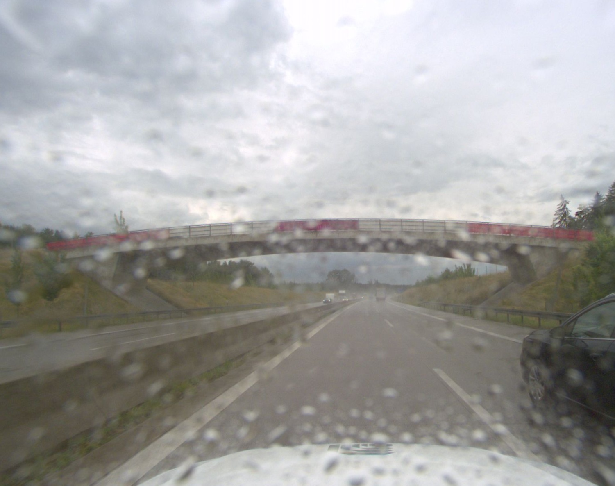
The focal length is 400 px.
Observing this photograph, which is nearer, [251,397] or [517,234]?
[251,397]

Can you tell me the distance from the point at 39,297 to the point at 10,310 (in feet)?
9.81

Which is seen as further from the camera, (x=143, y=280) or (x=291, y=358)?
(x=143, y=280)

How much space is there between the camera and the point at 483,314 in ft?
89.3

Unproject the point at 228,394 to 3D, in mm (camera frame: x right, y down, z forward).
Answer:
(-1223, 2361, 6216)

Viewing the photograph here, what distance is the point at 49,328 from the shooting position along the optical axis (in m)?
24.3

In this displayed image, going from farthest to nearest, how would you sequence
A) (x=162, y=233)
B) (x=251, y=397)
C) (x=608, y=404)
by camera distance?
(x=162, y=233) → (x=251, y=397) → (x=608, y=404)

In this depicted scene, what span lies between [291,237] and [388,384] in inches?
1232

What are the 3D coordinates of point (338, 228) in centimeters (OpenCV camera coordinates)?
(301, -128, 3711)

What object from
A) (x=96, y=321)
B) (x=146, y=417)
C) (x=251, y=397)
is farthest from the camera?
(x=96, y=321)

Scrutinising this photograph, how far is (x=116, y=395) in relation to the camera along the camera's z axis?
209 inches

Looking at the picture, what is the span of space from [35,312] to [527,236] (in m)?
39.0

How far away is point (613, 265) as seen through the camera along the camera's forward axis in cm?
1643

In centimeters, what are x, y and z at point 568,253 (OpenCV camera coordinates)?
(2373, 81, 3372)

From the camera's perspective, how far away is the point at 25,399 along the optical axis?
4.06 m

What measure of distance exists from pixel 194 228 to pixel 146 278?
1045 centimetres

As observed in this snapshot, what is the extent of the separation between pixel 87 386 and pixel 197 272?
5334 centimetres

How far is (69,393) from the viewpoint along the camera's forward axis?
4.71m

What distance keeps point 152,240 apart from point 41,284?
30.9 ft

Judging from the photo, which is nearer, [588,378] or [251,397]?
[588,378]

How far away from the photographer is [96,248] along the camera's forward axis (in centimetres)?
3984

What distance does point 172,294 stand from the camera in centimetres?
4744

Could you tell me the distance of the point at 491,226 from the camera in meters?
34.9
